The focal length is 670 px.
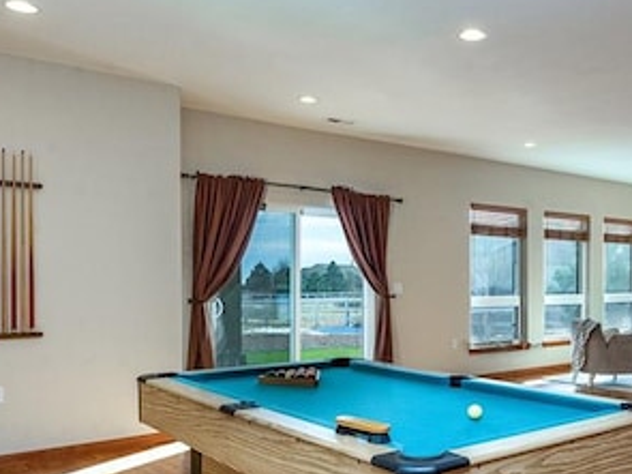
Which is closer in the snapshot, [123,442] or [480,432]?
[480,432]

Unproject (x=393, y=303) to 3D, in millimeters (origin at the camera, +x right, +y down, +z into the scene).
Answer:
(853, 723, 7126)

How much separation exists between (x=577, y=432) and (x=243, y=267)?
14.9 feet

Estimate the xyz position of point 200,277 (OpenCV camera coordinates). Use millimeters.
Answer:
(-933, 362, 5901)

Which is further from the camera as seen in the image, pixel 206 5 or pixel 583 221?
pixel 583 221

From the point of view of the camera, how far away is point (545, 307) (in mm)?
8569

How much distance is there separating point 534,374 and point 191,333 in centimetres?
452

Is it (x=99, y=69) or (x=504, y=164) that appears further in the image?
(x=504, y=164)

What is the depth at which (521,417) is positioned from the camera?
2.42 m

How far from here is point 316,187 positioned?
21.9 ft

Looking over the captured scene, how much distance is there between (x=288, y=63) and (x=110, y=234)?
182cm

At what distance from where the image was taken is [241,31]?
4.14 m

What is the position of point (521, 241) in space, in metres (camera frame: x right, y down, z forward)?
(2.69, 0.05, 8.37)

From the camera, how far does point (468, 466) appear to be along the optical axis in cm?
170

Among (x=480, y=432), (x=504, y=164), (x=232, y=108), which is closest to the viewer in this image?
(x=480, y=432)

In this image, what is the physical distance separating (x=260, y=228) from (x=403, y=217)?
5.57 feet

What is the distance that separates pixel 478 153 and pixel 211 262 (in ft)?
11.4

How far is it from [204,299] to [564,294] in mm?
5304

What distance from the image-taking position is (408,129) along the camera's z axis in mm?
6546

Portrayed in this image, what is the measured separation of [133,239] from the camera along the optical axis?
5.31 m

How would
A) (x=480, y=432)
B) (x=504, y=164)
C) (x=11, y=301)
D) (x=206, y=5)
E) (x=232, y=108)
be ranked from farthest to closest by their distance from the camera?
(x=504, y=164), (x=232, y=108), (x=11, y=301), (x=206, y=5), (x=480, y=432)

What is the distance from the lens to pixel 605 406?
2.42 meters

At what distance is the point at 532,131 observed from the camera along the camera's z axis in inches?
251
